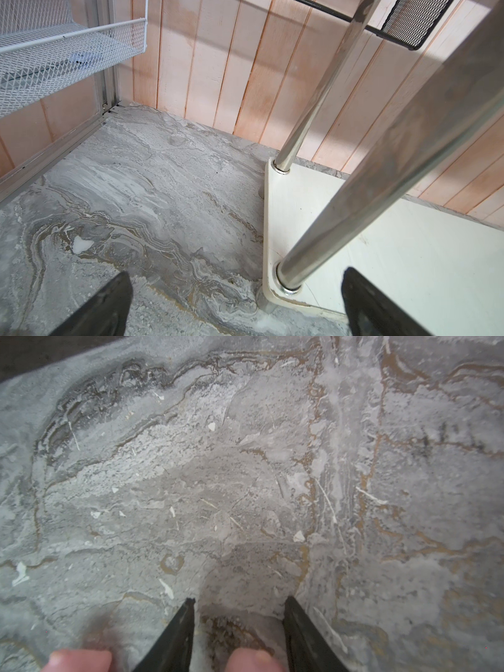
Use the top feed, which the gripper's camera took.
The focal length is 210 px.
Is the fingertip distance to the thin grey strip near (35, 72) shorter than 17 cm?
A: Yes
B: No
B: No
